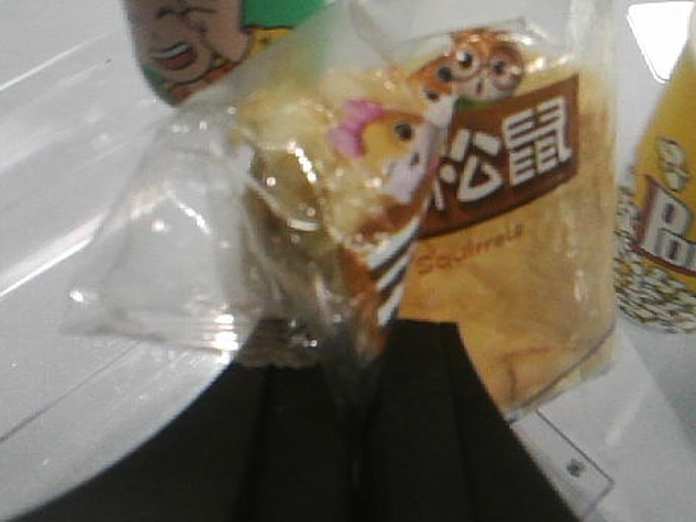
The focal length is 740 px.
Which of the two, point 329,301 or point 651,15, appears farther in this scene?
point 651,15

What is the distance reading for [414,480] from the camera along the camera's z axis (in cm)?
8.0

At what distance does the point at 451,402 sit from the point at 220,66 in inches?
5.96

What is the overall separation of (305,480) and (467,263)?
6.3 cm

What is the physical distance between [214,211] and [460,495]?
5.9cm

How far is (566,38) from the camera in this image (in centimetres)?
16.1

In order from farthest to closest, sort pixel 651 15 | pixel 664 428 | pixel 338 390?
1. pixel 651 15
2. pixel 664 428
3. pixel 338 390

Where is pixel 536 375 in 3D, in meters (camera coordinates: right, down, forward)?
(0.038, 0.023, 0.151)

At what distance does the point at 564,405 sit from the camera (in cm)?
40.0

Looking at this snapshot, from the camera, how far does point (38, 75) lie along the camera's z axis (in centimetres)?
51.0

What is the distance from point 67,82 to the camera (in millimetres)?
508

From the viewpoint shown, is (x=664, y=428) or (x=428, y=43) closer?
(x=428, y=43)

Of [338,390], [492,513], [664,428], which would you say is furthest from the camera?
[664,428]

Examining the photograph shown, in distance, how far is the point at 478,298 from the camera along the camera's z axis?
0.452 ft

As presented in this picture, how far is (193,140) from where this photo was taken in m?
0.139

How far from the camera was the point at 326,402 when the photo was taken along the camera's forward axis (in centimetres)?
9.6

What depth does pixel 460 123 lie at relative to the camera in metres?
0.125

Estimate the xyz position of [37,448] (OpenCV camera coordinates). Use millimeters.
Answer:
(-153, 92, 380)

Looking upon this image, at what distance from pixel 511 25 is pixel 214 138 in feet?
0.231

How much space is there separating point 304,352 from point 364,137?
0.109ft

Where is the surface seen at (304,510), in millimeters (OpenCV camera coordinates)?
(-4, 25, 78)

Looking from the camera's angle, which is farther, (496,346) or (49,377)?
(49,377)
